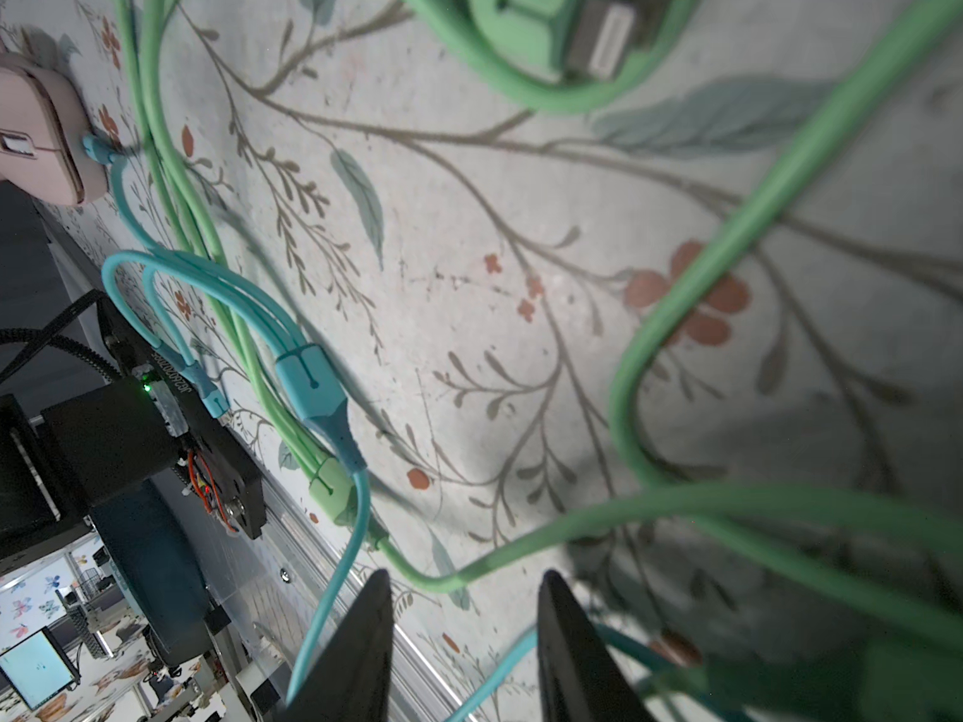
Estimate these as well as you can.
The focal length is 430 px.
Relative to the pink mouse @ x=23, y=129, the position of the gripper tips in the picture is lower.
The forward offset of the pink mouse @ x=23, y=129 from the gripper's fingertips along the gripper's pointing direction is 15.1 centimeters.
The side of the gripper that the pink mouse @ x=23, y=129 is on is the left.
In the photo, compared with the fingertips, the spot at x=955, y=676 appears lower.
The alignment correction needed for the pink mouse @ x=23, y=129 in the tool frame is 20.5 centimeters to the left and 8.7 centimeters up.
